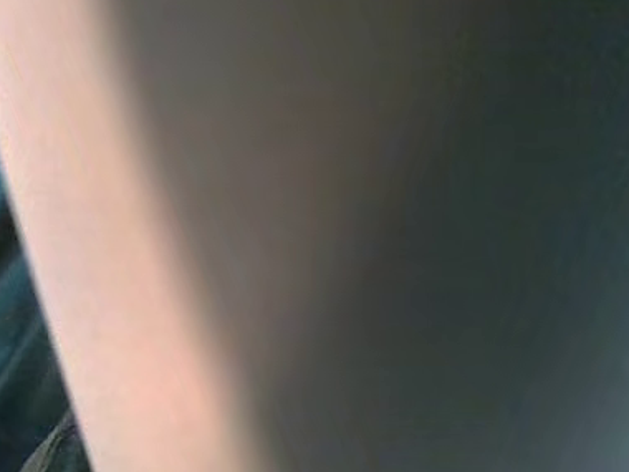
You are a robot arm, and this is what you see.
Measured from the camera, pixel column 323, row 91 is 4.6 centimeters away.
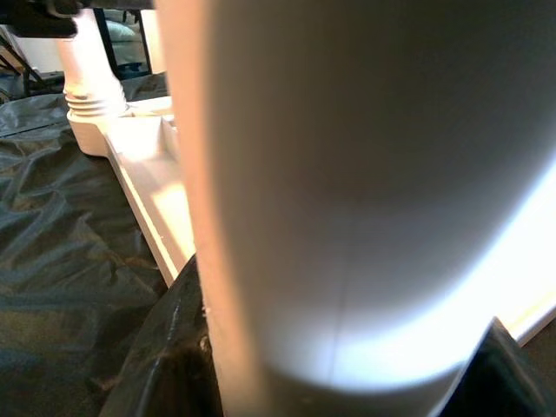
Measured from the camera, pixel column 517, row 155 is 4.7 centimeters away.
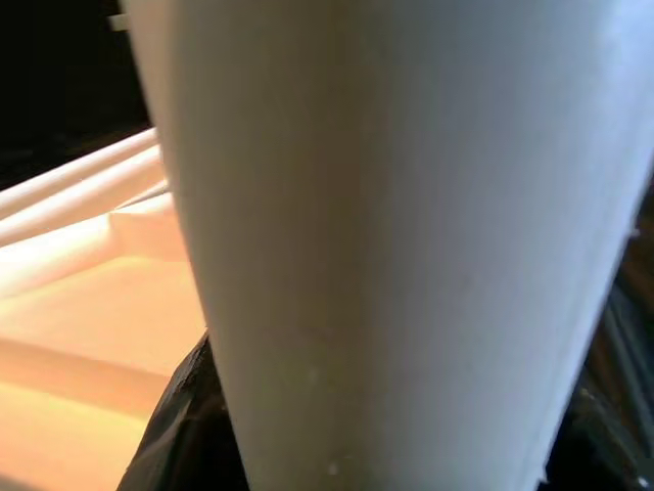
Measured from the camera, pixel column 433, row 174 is 4.4 centimeters away.
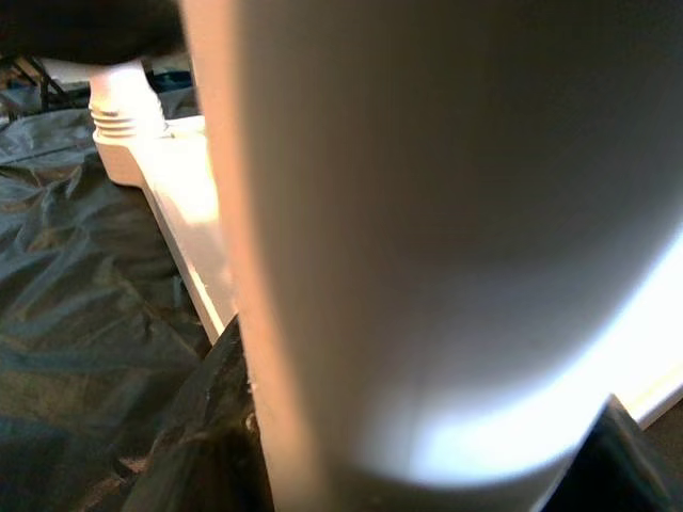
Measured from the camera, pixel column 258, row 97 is 4.7 centimeters away.
